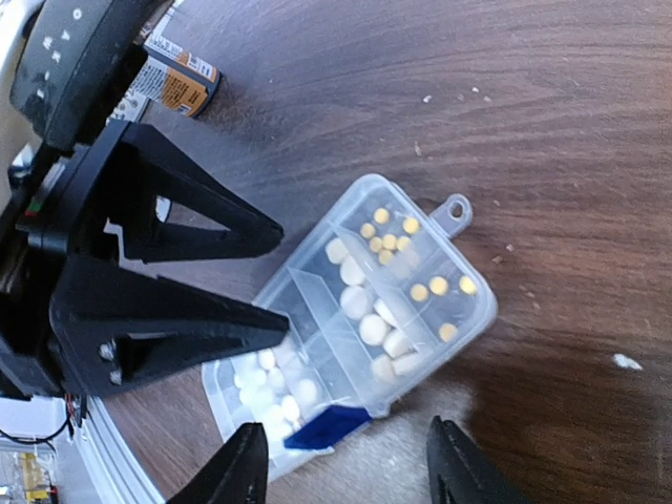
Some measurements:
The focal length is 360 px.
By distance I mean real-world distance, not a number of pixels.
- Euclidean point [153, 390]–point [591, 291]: 27.8cm
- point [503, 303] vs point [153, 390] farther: point [153, 390]
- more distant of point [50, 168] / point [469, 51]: point [469, 51]
